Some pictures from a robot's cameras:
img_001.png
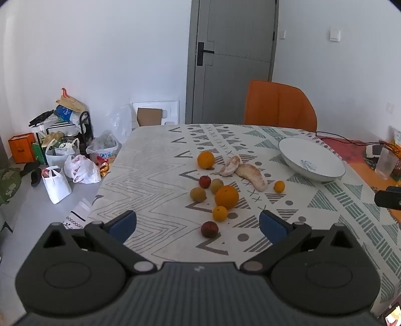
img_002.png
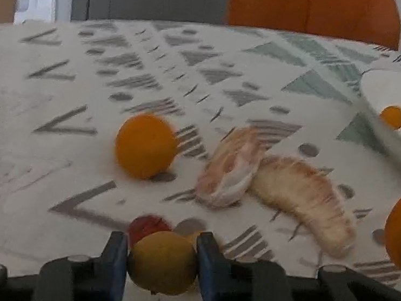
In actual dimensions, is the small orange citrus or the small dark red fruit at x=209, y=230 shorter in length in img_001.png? small dark red fruit
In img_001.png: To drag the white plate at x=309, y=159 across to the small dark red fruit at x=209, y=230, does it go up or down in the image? down
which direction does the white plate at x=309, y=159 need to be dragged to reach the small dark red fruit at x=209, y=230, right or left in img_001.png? left
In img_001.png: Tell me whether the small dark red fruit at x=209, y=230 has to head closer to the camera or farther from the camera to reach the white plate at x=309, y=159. farther
